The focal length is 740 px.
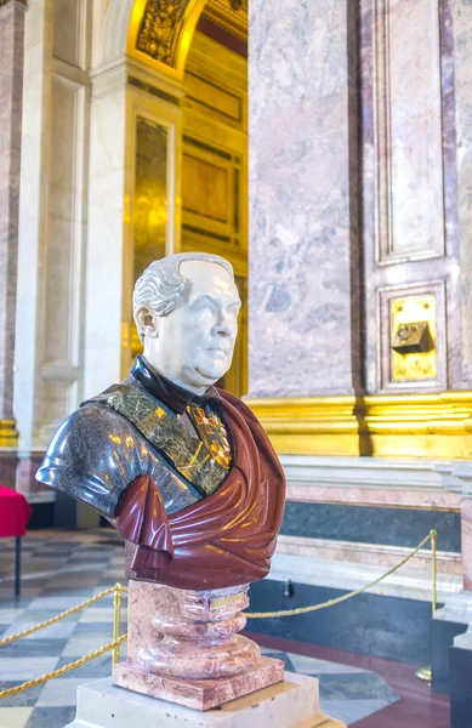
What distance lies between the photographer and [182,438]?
6.74ft

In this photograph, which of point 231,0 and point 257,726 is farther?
point 231,0

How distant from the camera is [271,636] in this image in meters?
4.66

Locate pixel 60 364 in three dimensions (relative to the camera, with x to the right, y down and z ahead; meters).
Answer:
(-2.37, 0.01, 10.05)

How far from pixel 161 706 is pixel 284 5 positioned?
16.6 ft

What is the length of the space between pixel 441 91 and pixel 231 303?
3.41 metres

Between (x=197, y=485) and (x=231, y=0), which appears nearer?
(x=197, y=485)

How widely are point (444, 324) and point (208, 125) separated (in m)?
9.96

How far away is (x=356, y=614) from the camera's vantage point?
4.38 metres

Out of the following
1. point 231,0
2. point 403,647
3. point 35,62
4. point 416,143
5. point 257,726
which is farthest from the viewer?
point 231,0

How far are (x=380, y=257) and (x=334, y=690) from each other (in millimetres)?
2710

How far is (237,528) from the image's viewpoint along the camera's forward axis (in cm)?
201

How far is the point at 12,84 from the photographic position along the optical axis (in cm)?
1033

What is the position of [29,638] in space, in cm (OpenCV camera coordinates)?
(-129, 172, 467)

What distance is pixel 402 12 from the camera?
5043 mm

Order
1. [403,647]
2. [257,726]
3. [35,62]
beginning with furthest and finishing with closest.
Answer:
[35,62]
[403,647]
[257,726]

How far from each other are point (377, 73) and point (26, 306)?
6376 millimetres

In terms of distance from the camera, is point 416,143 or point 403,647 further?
point 416,143

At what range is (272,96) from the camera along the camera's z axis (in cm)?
552

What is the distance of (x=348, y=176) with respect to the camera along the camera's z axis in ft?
16.7

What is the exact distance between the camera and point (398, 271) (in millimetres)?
4906

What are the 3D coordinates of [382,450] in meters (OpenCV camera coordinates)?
(0.97, 0.57, 4.91)

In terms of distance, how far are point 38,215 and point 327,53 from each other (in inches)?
228
